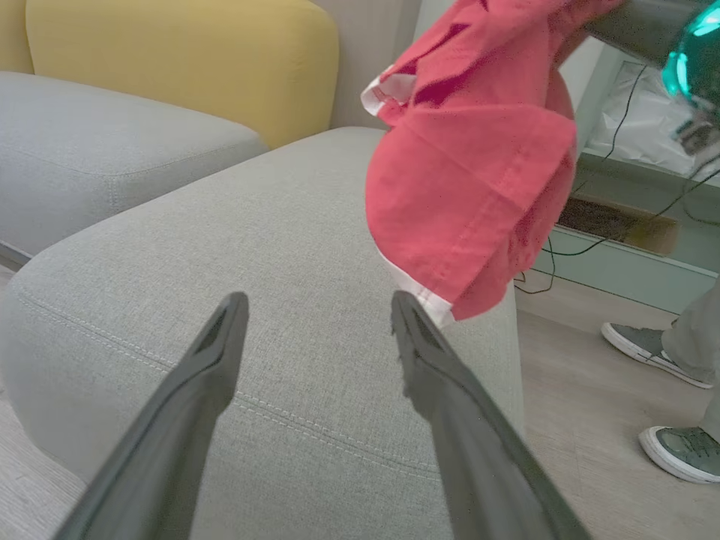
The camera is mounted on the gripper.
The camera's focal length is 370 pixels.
point (610, 268) depth value (millimeters): 1277
point (561, 23) depth value (millimeters): 181
point (628, 123) depth value (millimeters): 1047
point (619, 214) depth value (millimeters): 1268
point (149, 327) depth value (millimeters): 318
point (614, 301) depth value (millimeters): 1255
point (189, 106) depth value (millimeters): 1082
